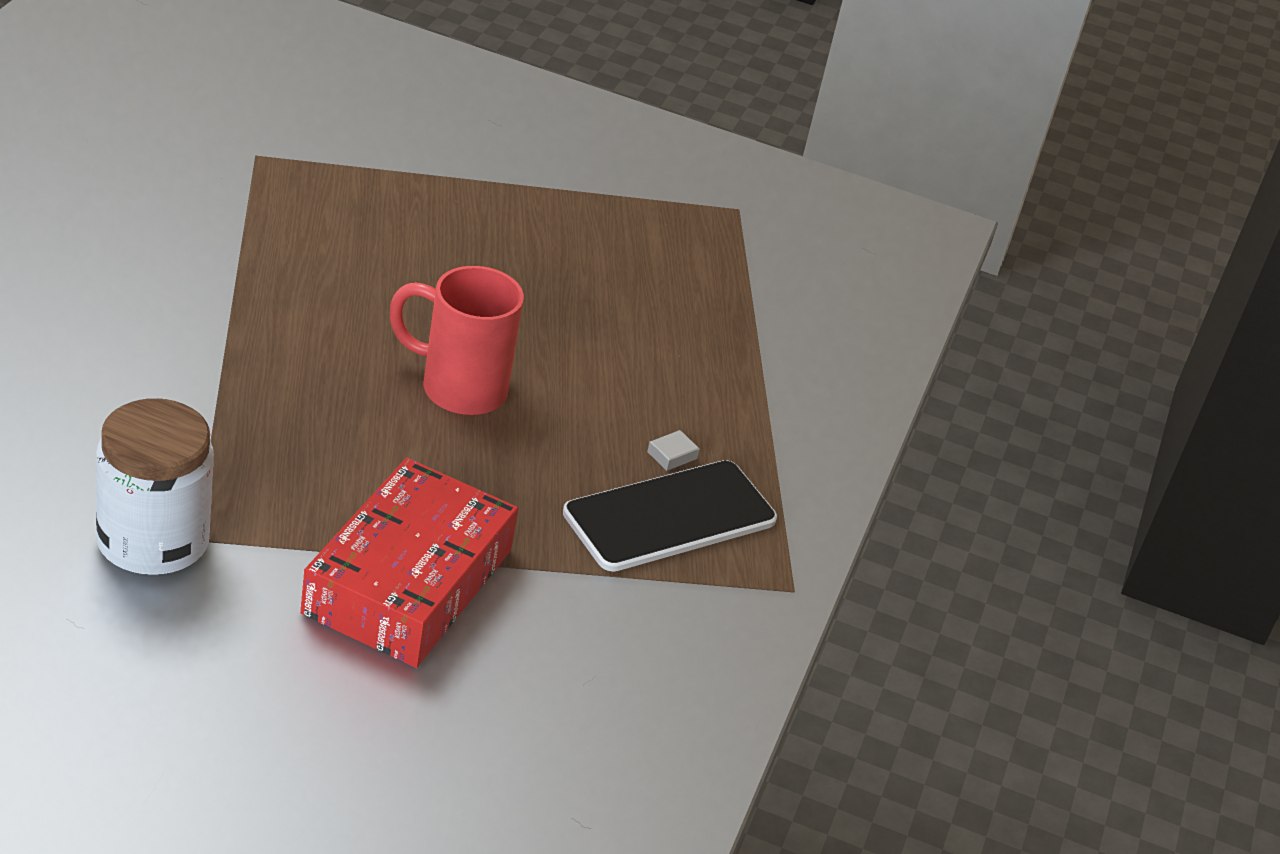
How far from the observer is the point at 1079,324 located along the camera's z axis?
3.50 meters

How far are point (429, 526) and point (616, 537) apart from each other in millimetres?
151

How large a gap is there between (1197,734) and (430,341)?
1.54 meters

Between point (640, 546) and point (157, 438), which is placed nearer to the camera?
point (157, 438)

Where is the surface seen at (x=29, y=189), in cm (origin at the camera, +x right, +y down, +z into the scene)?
(-51.0, -19.9, 180.6)

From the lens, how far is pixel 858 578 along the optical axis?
2.94m

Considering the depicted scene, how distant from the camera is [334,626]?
1479 millimetres

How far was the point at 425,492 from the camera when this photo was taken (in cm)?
153.6

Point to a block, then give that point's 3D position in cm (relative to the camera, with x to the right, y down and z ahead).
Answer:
(673, 450), at (2.6, 1.8, 166.6)

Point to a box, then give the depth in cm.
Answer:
[408, 561], 148.0 cm

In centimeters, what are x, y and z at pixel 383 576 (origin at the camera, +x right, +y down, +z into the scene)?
(-17.4, 10.1, 146.5)

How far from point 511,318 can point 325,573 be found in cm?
27.6

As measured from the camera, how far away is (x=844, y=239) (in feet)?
6.40

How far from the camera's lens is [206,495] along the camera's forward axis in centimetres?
147.3

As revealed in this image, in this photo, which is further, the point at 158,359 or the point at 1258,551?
the point at 1258,551

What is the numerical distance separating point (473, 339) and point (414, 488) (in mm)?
148

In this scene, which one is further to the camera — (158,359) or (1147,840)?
(1147,840)

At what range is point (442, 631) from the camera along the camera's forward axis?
1488 mm

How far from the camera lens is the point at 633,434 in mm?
1692
